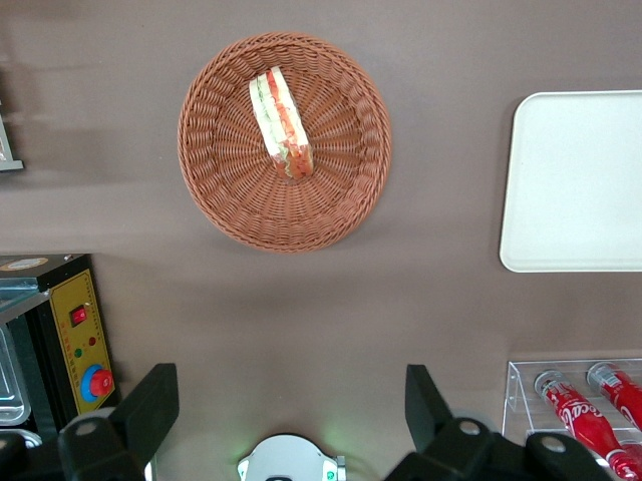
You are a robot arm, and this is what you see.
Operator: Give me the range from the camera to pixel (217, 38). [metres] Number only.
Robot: 0.548
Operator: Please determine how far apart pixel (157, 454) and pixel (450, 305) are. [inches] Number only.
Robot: 24.5
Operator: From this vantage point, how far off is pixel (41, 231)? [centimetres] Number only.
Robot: 63.5
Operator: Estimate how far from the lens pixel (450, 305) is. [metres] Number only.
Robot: 0.640
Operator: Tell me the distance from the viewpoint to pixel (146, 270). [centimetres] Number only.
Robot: 64.6
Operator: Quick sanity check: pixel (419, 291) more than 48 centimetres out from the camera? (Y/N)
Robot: Y.
